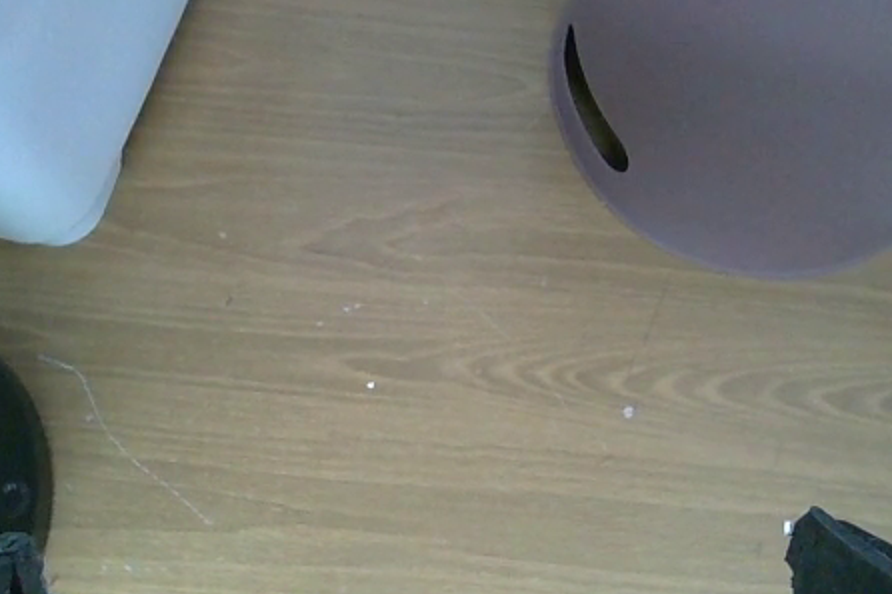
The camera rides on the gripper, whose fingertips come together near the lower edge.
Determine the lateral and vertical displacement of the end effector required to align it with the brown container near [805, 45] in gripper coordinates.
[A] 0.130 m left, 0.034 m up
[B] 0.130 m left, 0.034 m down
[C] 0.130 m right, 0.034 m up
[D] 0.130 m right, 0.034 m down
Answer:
C
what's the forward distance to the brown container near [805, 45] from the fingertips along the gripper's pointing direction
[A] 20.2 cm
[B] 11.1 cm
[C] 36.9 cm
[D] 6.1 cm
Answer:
A
